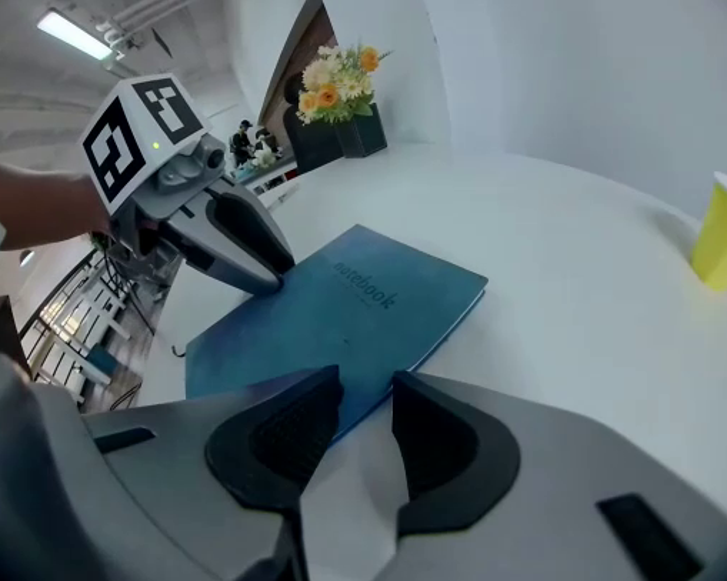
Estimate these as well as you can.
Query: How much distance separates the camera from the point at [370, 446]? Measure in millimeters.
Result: 93 millimeters
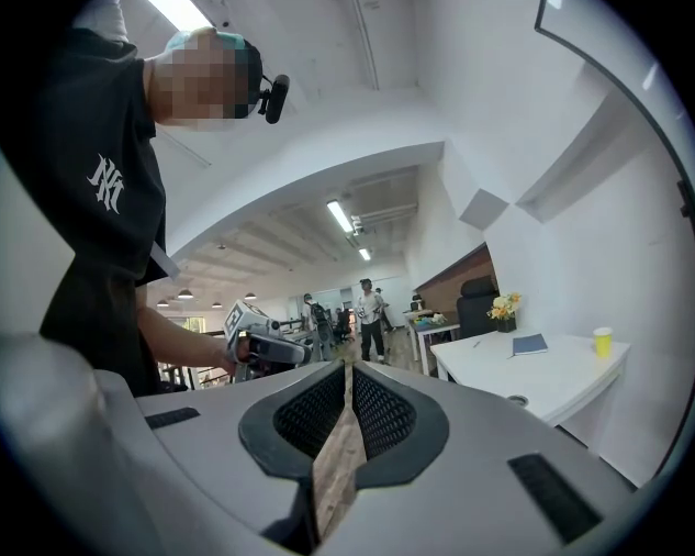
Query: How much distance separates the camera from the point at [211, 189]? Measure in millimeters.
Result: 1572 millimeters
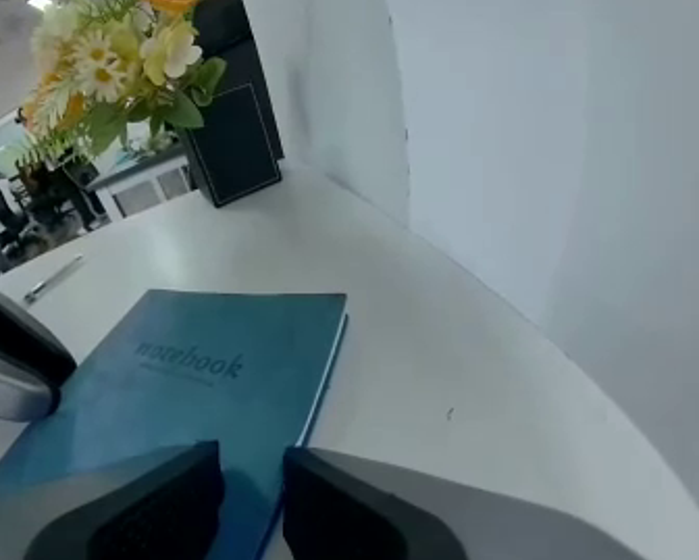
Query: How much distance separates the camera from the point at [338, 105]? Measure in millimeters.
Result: 268 millimeters
